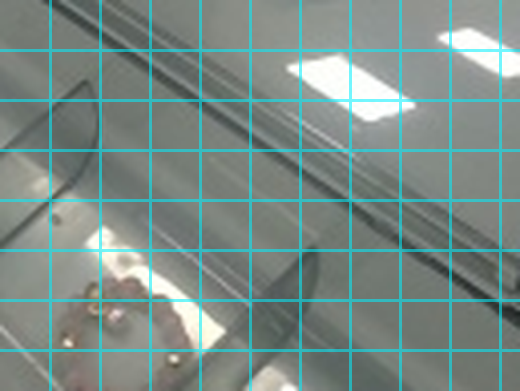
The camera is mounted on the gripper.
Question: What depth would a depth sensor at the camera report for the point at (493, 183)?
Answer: It's about 0.190 metres away.

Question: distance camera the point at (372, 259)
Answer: Approximately 0.181 metres.

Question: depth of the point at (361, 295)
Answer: 0.176 metres.

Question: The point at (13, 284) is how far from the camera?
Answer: Estimated at 0.179 metres.

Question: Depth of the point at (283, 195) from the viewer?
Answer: Around 0.190 metres.

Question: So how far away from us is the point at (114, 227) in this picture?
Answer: The point at (114, 227) sits about 0.186 metres away.

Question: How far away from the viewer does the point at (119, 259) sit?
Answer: Around 0.181 metres.

